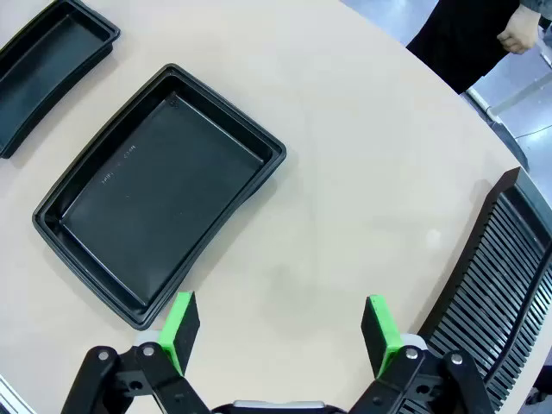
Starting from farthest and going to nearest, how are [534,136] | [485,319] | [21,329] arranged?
[534,136] > [485,319] > [21,329]

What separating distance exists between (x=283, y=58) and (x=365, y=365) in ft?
1.05

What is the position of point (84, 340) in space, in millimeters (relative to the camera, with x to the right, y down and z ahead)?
(-174, 113, 226)

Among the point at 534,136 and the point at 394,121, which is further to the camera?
the point at 534,136

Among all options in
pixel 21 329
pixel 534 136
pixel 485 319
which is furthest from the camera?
pixel 534 136

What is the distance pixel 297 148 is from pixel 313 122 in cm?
3.3

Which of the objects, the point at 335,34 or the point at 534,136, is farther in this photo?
the point at 534,136

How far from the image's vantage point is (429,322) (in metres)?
0.27

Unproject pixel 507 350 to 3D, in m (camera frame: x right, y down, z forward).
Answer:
(0.272, 0.157, 0.262)

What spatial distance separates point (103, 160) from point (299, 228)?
188mm

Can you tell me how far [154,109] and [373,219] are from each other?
231 millimetres

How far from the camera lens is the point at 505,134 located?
3.303 ft

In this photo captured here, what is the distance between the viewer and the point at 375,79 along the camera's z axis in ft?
1.01

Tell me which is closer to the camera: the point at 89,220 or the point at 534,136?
the point at 89,220

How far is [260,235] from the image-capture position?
265mm

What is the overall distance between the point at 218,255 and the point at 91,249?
115 mm

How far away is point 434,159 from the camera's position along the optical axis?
0.30m

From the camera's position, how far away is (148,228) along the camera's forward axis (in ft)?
0.82

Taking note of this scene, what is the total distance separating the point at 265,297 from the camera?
0.846 ft

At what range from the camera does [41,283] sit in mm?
227

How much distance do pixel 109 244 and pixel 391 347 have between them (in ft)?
0.77

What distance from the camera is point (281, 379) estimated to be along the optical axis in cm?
24.9

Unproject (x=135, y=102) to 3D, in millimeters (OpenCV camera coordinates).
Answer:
(-121, -99, 237)
